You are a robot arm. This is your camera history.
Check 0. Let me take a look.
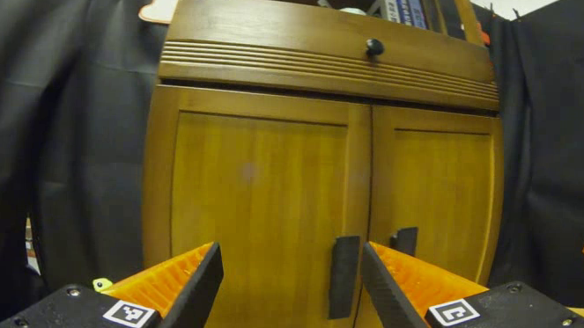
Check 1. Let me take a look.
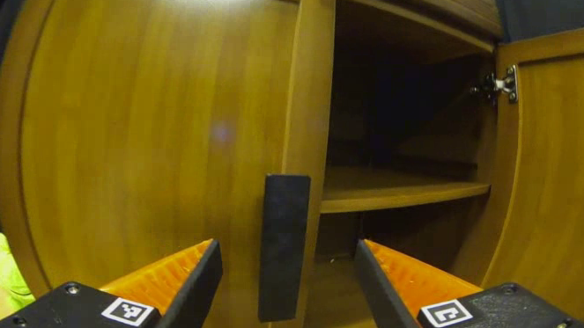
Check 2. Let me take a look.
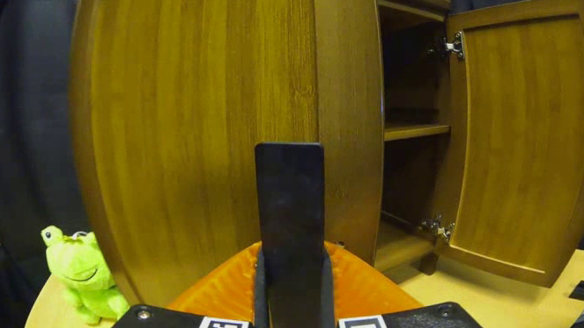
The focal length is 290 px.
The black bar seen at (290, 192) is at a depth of 11.3cm.
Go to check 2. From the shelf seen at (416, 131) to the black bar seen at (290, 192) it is 33.5cm.
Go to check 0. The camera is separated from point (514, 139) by 85.5cm.
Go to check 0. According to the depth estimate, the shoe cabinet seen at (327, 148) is 33.3cm from the camera.
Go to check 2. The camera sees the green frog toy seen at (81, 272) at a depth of 29.8cm.
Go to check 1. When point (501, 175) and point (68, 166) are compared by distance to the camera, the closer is point (68, 166).
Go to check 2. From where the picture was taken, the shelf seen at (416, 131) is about 38.6cm away.
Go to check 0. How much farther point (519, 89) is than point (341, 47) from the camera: 50.8cm.
